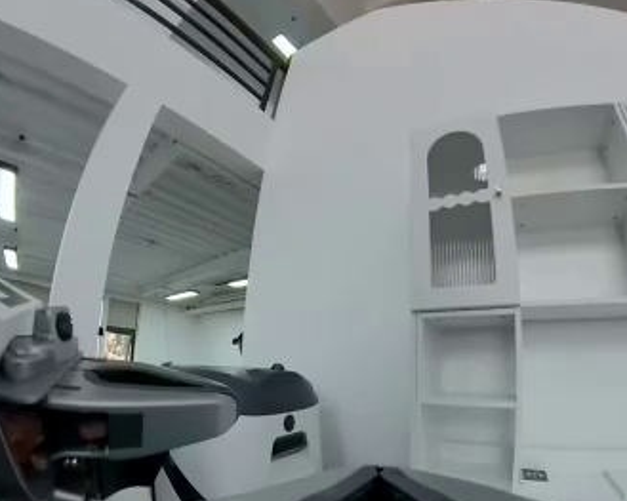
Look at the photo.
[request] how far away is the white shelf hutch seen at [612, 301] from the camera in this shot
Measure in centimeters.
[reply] 45.4 centimeters
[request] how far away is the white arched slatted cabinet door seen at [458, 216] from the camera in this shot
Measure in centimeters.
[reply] 77.8 centimeters
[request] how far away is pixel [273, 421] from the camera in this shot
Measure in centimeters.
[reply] 75.4 centimeters
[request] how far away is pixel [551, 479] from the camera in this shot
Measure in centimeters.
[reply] 45.9 centimeters
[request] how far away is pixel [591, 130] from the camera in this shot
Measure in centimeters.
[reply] 70.7 centimeters
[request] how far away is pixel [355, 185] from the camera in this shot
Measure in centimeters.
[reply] 143.4 centimeters
